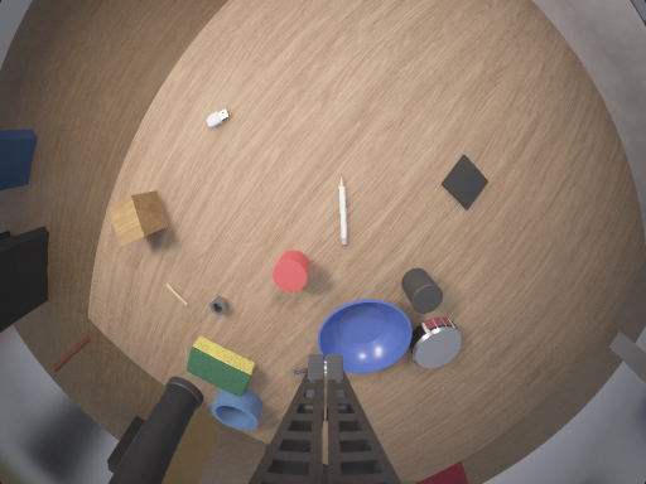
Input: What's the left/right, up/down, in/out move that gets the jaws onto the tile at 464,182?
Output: right: 18.4 centimetres, then up: 8.7 centimetres, then forward: 20.8 centimetres
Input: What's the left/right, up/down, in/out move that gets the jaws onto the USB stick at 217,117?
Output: left: 13.7 centimetres, then up: 16.7 centimetres, then forward: 21.0 centimetres
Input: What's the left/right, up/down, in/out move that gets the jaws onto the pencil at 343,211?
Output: right: 2.2 centimetres, then up: 4.3 centimetres, then forward: 21.2 centimetres
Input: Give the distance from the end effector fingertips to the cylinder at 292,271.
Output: 18.8 centimetres
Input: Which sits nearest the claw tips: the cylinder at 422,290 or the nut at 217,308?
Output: the cylinder
